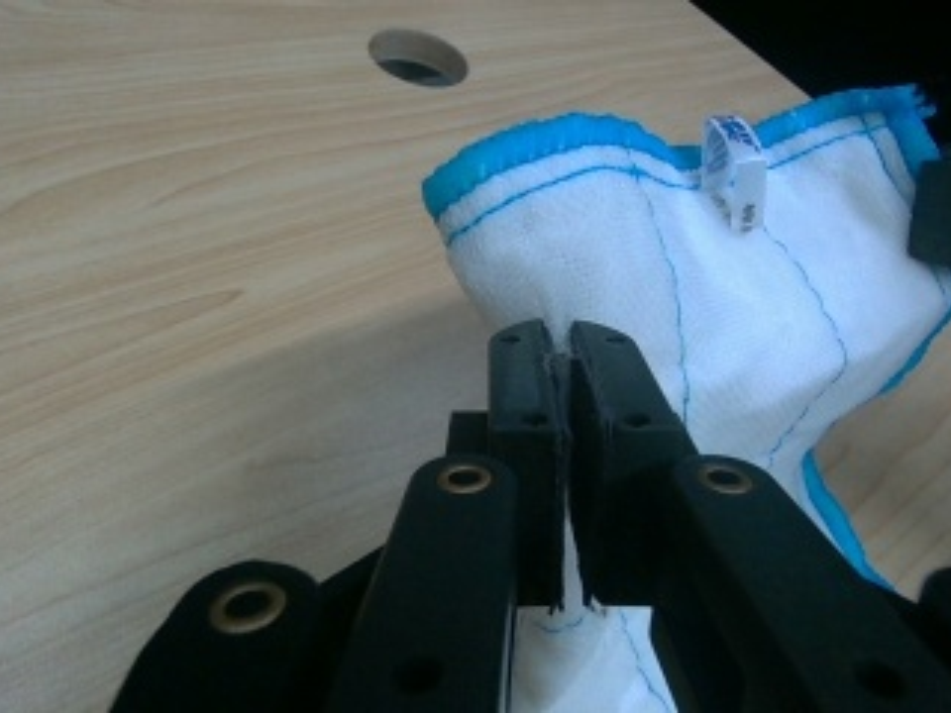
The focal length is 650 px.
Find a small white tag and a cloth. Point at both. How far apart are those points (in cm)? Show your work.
Small white tag: at (735, 164), depth: about 12.5 cm
Cloth: at (783, 319), depth: about 13.3 cm
Offset across the image: about 3.2 cm
Depth offset = 13.3 - 12.5 = 0.8 cm
Straight-line distance = sqrt(offset across the image^2 + depth offset^2) = sqrt(3.2^2 + 0.8^2) = 3.3 cm
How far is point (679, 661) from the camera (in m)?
0.070
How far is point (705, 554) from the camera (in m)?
0.061
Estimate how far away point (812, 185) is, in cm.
14.9
